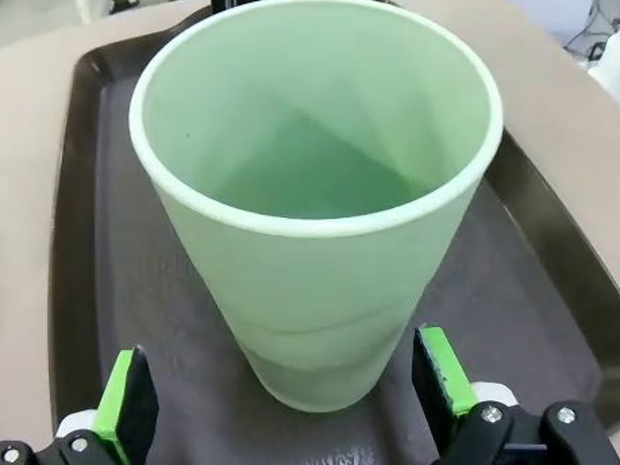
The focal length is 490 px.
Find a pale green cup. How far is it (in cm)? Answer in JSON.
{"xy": [315, 135], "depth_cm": 15.9}
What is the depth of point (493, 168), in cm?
30.9
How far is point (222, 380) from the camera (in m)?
0.223
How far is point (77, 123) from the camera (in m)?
0.323
